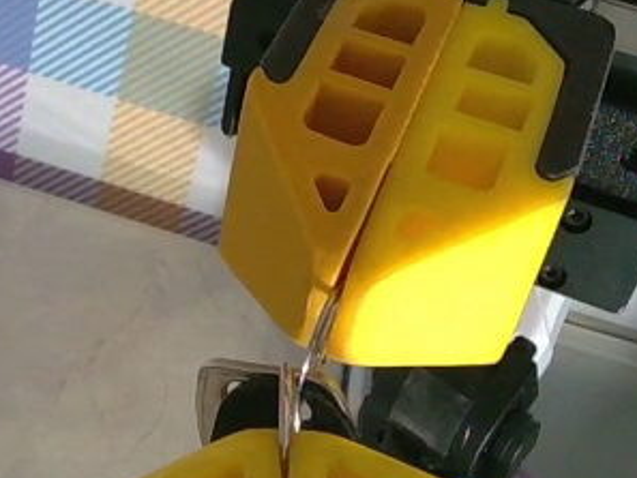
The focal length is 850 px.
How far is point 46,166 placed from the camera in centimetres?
81.9

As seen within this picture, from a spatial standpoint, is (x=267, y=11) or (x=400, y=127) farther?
(x=267, y=11)

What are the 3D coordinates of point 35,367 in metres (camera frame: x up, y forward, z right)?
(-0.085, 0.560, -0.188)

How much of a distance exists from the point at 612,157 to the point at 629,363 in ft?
2.148

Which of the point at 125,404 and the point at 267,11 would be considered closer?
the point at 267,11

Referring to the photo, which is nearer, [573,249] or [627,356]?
[573,249]

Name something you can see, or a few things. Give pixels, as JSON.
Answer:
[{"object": "keyring", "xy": [301, 374]}]

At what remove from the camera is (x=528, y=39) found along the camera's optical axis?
0.450 ft

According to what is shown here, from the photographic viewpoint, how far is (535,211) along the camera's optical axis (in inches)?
4.63

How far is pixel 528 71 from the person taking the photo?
0.441 feet

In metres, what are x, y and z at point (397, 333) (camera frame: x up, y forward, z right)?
(-0.013, 0.118, 0.011)

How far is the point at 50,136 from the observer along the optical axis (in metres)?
0.804

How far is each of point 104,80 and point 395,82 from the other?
68.4cm

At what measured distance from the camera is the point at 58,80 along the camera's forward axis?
2.542 feet

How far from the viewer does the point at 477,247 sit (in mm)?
116

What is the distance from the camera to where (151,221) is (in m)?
0.836

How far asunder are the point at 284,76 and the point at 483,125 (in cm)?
3.1

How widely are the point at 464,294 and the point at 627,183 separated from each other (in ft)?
0.244
